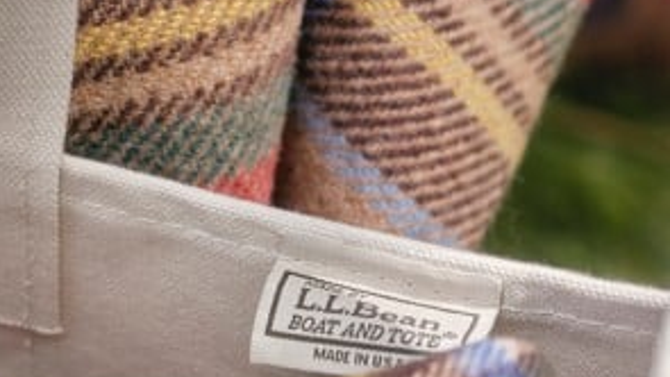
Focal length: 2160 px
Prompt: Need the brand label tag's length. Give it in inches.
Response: Tip to tip, the brand label tag measures about 2.3in.

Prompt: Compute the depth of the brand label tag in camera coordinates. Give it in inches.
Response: The depth of the brand label tag is 20.4in.

